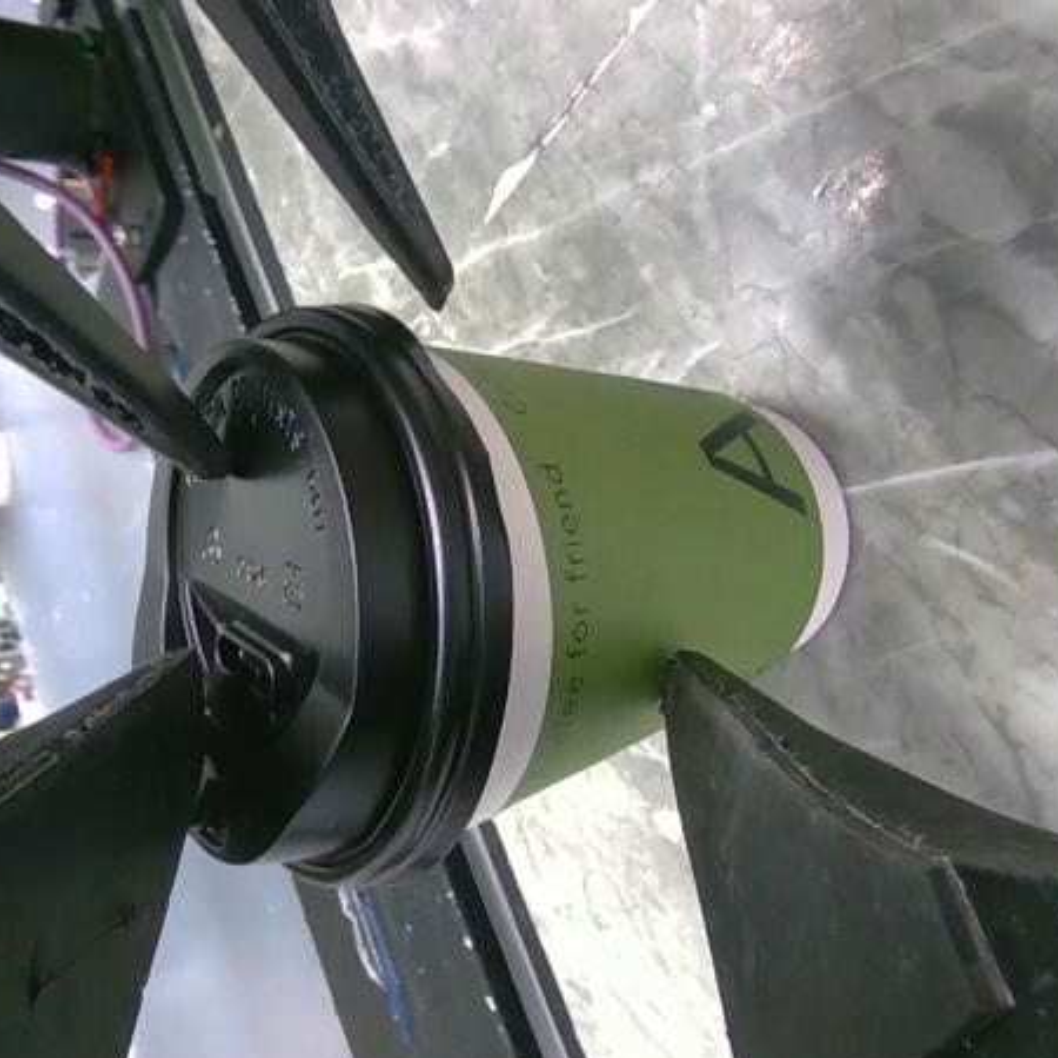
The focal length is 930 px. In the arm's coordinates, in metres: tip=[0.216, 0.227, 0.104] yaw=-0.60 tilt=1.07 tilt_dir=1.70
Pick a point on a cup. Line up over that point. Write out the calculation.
Cup: pixel (454, 563)
Where the gripper would land: (436, 674)
Offset right in the image ~ 0.027 m
Offset up in the image ~ 0.024 m
Image right, in the arm's axes = (cos(yaw), sin(yaw)) = (cos(-0.60), sin(-0.60)) = (0.825, -0.565)
Image up, in the arm's axes = (-sin(yaw), cos(yaw)) = (0.565, 0.825)
Move = offset right * image right + offset up * image up = 0.027 * (0.825, -0.565) + 0.024 * (0.565, 0.825) = (0.036, 0.005) m
Goal = tip + move = (0.216, 0.227) + (0.036, 0.005) = (0.252, 0.232) m
Distance to move = sqrt(0.036**2 + 0.005**2) = 0.036 m
Already lined up (within 0.02 m)? 0.036 >= 0.02, so no
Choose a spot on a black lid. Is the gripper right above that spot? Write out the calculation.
Black lid: pixel (339, 574)
Where the gripper would land: (436, 674)
Offset right in the image ~ 0.018 m, ignoring height (the point only appears left of the landing spot because of the viewpoint)
Offset up in the image ~ 0.022 m
Image right, in the arm's axes = (cos(yaw), sin(yaw)) = (cos(-0.60), sin(-0.60)) = (0.825, -0.565)
Image up, in the arm's axes = (-sin(yaw), cos(yaw)) = (0.565, 0.825)
Move = offset right * image right + offset up * image up = 0.018 * (0.825, -0.565) + 0.022 * (0.565, 0.825) = (0.027, 0.008) m
Goal = tip + move = (0.216, 0.227) + (0.027, 0.008) = (0.243, 0.235) m
Distance to move = sqrt(0.027**2 + 0.008**2) = 0.028 m
Lined up (within 0.02 m)? 0.028 >= 0.02, so no
